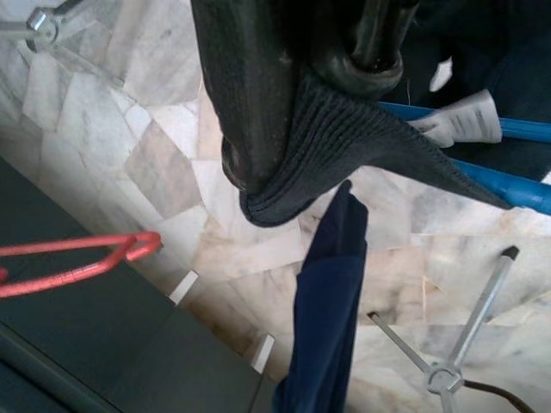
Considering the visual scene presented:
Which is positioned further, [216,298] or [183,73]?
[216,298]

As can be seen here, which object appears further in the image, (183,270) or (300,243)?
(183,270)

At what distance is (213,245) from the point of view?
117.8 centimetres

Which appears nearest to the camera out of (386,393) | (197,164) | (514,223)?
(514,223)

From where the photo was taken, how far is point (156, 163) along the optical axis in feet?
3.53

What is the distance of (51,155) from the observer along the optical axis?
1.20m

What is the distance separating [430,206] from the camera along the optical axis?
0.86m

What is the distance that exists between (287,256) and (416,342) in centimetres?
48.8

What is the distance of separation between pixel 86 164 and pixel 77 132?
0.12m

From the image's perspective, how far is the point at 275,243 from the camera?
1.08 meters

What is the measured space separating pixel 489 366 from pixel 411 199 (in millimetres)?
622

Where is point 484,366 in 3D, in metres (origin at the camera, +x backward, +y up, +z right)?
(-1.053, -0.481, 0.642)

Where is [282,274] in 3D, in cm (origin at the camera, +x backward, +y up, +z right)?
(-114.2, -21.0, 2.3)

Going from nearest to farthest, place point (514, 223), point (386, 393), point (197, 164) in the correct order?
point (514, 223) < point (197, 164) < point (386, 393)

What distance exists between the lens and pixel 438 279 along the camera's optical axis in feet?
3.12

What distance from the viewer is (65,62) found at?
989 mm

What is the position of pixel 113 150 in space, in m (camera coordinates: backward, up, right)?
(-1.102, 0.194, -0.522)

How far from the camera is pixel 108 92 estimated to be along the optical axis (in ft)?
3.27

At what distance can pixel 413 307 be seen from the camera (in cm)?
101.5

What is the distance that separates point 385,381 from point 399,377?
0.06 meters

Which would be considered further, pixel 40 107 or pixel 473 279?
pixel 40 107

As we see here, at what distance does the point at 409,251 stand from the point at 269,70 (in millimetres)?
950

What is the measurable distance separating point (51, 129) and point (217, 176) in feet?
2.00
